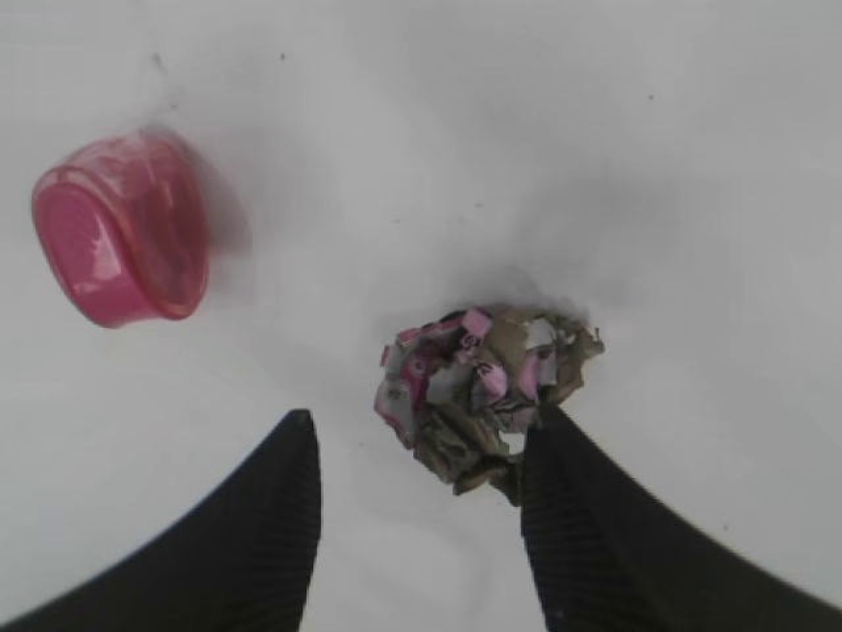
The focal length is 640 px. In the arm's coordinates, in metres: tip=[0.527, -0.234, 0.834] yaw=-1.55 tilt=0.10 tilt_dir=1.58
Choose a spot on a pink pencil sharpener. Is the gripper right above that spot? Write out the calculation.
Pink pencil sharpener: pixel (123, 242)
Going straight down, the gripper lands at: (427, 344)
Error right in the image ≈ -0.058 m
Error up in the image ≈ 0.029 m
Image right, in the arm's axes = (cos(yaw), sin(yaw)) = (cos(-1.55), sin(-1.55)) = (0.021, -1.000)
Image up, in the arm's axes = (-sin(yaw), cos(yaw)) = (1.000, 0.021)
Move = error right × image right + error up × image up = -0.058 × (0.021, -1.000) + 0.029 × (1.000, 0.021) = (0.028, 0.059) m
New position = tip + move = (0.527, -0.234) + (0.028, 0.059) = (0.555, -0.175) m
Distance to move = √(0.028² + 0.059²) = 0.065 m
Lined up (within 0.02 m)? 0.065 ≥ 0.02, so no
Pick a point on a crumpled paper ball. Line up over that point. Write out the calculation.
Crumpled paper ball: pixel (480, 382)
Going straight down, the gripper lands at: (427, 344)
Error right in the image ≈ 0.013 m
Error up in the image ≈ -0.008 m
Image right, in the arm's axes = (cos(yaw), sin(yaw)) = (cos(-1.55), sin(-1.55)) = (0.021, -1.000)
Image up, in the arm's axes = (-sin(yaw), cos(yaw)) = (1.000, 0.021)
Move = error right × image right + error up × image up = 0.013 × (0.021, -1.000) + (-0.008) × (1.000, 0.021) = (-0.008, -0.013) m
New position = tip + move = (0.527, -0.234) + (-0.008, -0.013) = (0.519, -0.247) m
Distance to move = √((-0.008)² + (-0.013)²) = 0.015 m
Already lined up (within 0.02 m)? 0.015 < 0.02, so yes
